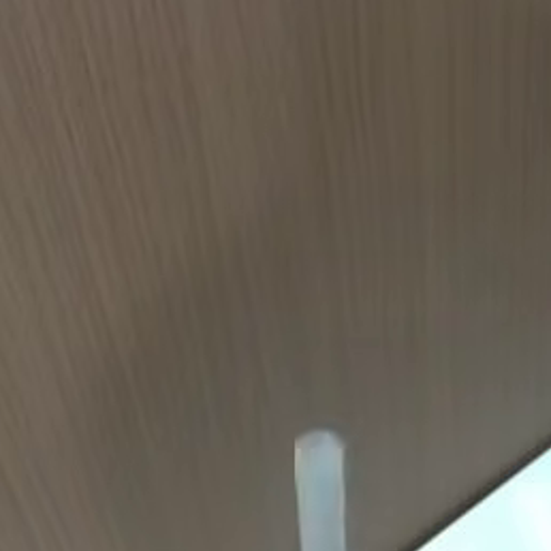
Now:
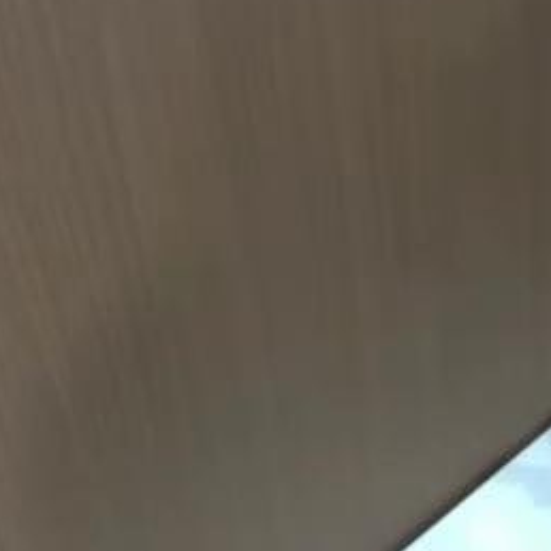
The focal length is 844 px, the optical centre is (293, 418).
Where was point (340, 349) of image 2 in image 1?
[407, 320]
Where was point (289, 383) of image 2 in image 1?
[354, 354]
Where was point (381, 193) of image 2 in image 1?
[459, 159]
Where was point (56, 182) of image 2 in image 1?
[132, 144]
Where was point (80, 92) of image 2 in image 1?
[160, 49]
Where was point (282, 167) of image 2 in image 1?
[361, 131]
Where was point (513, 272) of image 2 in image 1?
out of view
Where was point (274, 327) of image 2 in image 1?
[342, 297]
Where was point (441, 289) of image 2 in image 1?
[512, 260]
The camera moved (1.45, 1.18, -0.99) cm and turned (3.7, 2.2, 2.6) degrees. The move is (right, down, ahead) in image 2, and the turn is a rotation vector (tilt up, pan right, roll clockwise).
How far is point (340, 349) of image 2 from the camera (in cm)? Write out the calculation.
In image 1: (407, 320)
Lens distortion: small
With the camera's turn undone = (407, 320) rotated by (-3.7, -2.2, -2.6) degrees = (370, 371)
Disparity in x = 370 - 340 = 30 px
Pixels from centre = 370 - 293 = 77 px
Depth = (focal length * move right - pixels from centre * move ahead) / disparity = (844 * 1.45 - 77 * (-0.99)) / 30 = (1223.8 - (-76.23)) / 30 = 1300.03 / 30 = 43.3 cm
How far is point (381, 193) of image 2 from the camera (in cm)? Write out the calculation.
In image 1: (459, 159)
Lens distortion: small
With the camera's turn undone = (459, 159) rotated by (-3.7, -2.2, -2.6) degrees = (413, 213)
Disparity in x = 413 - 381 = 32 px
Pixels from centre = 413 - 293 = 120 px
Depth = (focal length * move right - pixels from centre * move ahead) / disparity = (844 * 1.45 - 120 * (-0.99)) / 32 = (1223.8 - (-118.8)) / 32 = 1342.6 / 32 = 42.0 cm
